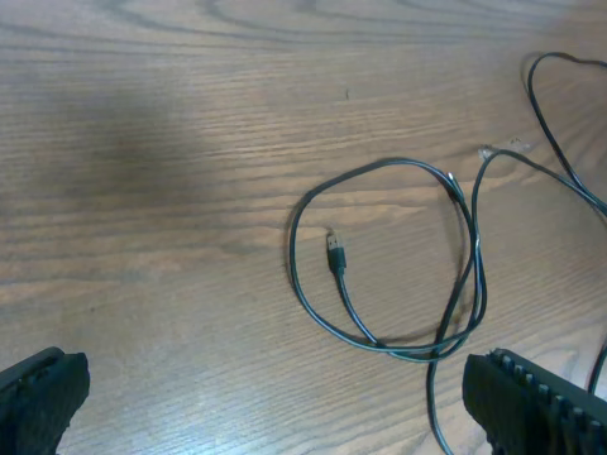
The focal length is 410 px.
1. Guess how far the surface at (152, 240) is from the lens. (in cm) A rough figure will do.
The camera is 30 cm from the surface at (152, 240).
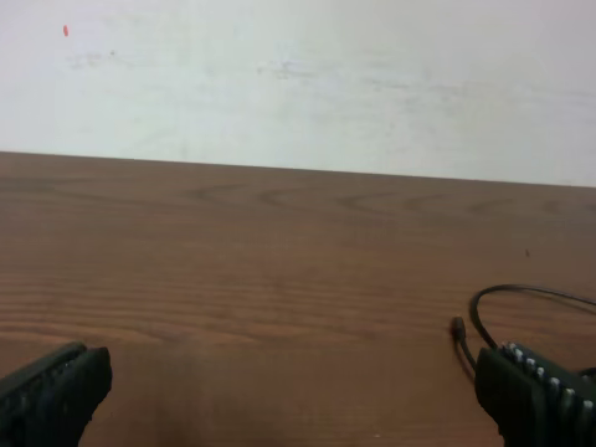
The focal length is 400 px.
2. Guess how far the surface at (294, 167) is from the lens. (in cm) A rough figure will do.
The camera is 63 cm from the surface at (294, 167).
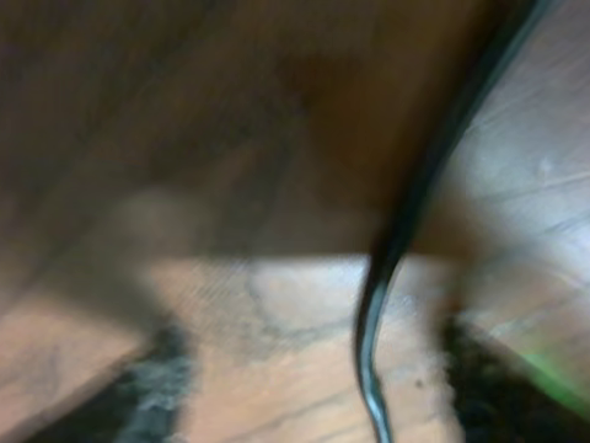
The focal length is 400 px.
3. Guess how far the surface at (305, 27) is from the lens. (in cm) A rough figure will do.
The camera is 5 cm from the surface at (305, 27).
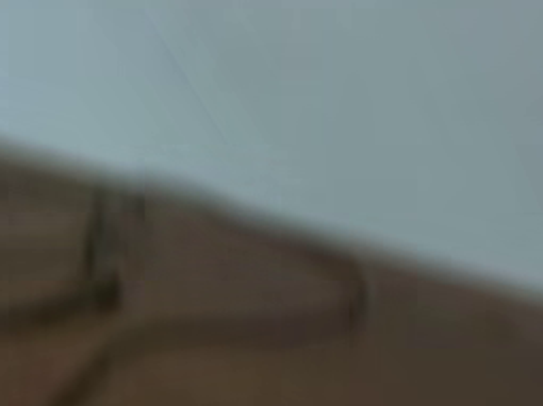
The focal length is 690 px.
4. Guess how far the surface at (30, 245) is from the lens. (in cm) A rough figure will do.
The camera is 52 cm from the surface at (30, 245).
